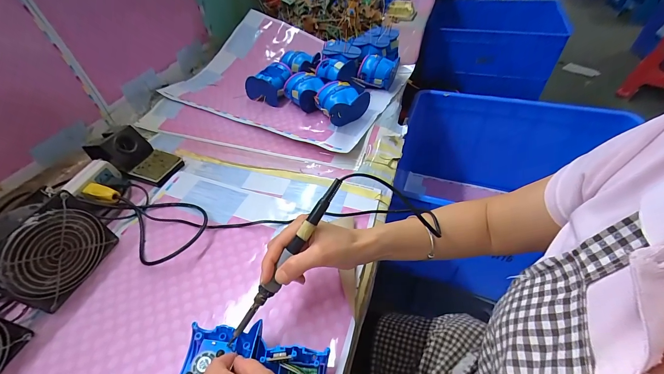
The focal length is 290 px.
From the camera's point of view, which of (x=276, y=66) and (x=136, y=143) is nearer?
(x=136, y=143)

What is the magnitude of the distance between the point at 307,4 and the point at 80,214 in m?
0.792

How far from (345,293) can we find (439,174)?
84.6 cm

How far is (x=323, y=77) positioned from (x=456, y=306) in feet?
2.624

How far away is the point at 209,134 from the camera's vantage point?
632 mm

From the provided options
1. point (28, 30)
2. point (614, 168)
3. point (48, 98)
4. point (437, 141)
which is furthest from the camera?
point (437, 141)

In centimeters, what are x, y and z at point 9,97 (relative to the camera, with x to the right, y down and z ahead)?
(-55.7, -15.4, 49.3)

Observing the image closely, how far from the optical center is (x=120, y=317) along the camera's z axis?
0.364 metres

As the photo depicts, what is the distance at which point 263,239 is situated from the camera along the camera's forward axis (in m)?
0.436

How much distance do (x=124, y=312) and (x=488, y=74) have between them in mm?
1639

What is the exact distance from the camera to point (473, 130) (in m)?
0.969

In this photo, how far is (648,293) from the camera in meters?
0.147

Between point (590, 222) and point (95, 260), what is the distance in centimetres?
58.6

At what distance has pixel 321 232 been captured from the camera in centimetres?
31.6

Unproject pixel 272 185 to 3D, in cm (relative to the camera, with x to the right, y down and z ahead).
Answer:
(-10.7, -0.2, 51.7)

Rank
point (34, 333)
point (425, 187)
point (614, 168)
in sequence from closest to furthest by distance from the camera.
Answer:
point (614, 168), point (34, 333), point (425, 187)

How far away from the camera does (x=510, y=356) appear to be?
214mm

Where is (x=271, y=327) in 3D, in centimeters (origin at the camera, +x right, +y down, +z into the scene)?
(-7.4, 17.1, 34.7)

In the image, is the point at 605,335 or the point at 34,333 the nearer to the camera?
the point at 605,335

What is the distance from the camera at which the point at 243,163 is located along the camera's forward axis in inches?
22.09

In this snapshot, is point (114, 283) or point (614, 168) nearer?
point (614, 168)

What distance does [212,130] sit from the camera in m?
0.635

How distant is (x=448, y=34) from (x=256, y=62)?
0.965 m
